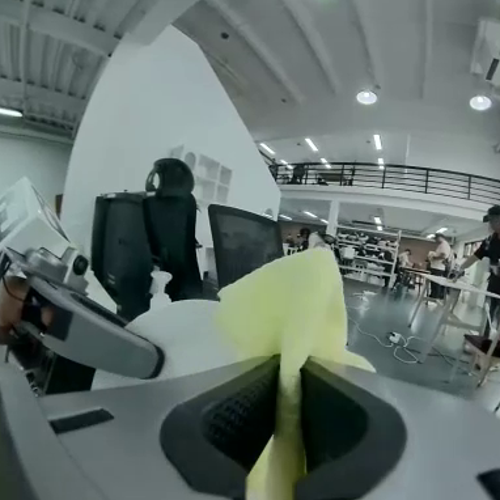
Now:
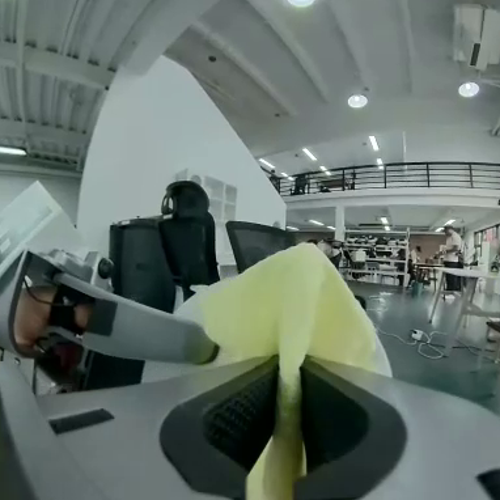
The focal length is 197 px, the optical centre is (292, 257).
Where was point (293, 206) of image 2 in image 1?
[288, 195]
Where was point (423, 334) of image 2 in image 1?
[401, 338]
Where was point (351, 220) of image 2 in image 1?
[345, 216]
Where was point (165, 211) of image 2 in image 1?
[149, 188]
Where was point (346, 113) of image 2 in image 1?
[353, 108]
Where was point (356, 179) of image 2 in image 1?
[355, 176]
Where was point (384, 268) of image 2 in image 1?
[371, 268]
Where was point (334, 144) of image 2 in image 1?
[337, 138]
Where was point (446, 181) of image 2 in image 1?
[444, 189]
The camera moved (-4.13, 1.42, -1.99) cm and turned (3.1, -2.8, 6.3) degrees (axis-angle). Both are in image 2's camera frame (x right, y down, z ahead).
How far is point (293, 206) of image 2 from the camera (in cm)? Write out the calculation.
Same point in image 1: (288, 195)
Lens distortion: small
Without the rotation = (288, 195) rotated by (-3.1, 2.8, -6.3) degrees = (292, 207)
Parallax in x = 292 - 293 = -1 px, too small to triangulate
Estimated depth ~ 611.4 cm
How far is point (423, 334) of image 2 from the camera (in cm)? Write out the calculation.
Same point in image 1: (401, 338)
Lens distortion: too large to triangulate
Estimated depth ~ 185.2 cm
